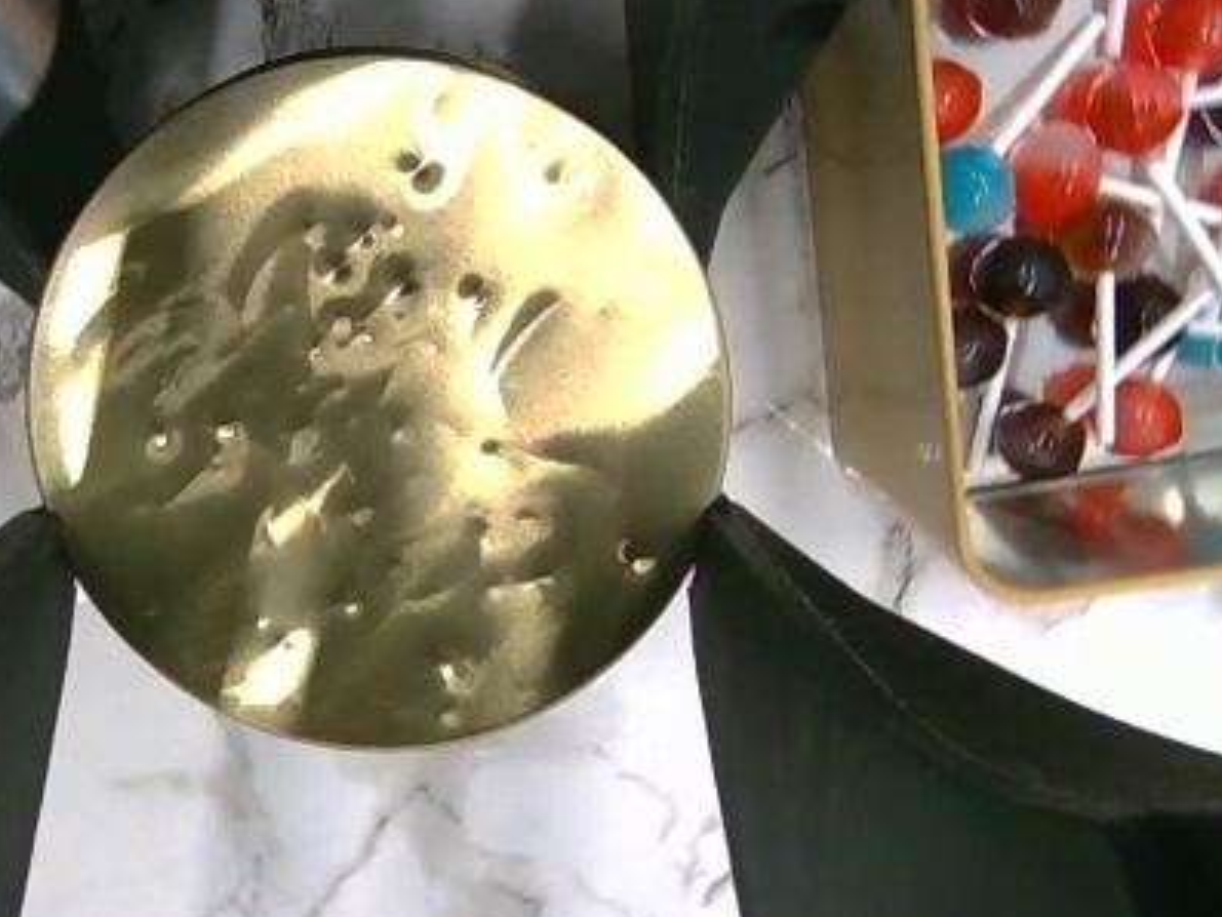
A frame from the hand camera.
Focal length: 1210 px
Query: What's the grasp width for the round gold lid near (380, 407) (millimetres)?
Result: 80 millimetres
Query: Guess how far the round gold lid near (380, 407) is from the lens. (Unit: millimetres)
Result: 138 millimetres
